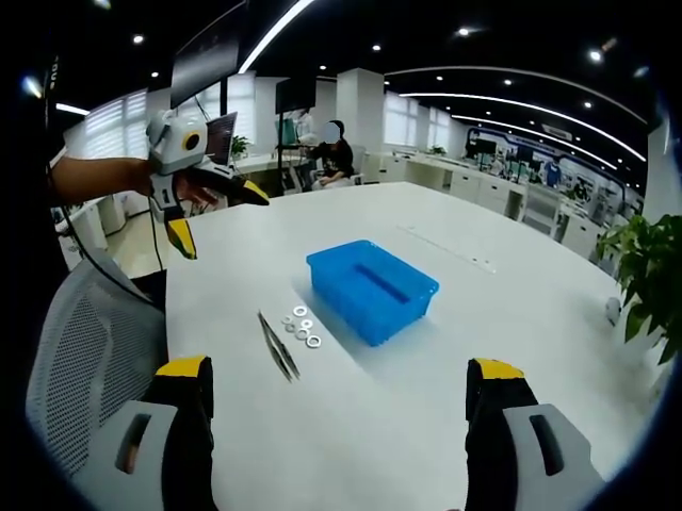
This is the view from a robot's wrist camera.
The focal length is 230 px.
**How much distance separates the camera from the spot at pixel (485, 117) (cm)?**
402.2 cm, roughly.

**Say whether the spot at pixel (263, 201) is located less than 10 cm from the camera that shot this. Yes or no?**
no

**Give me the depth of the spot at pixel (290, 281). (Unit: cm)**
Close to 37.0 cm.

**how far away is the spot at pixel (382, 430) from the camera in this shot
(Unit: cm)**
16.6 cm, roughly.

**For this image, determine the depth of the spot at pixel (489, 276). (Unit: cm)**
40.4 cm, roughly.

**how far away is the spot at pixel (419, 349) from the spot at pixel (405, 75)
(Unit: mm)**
5126 mm

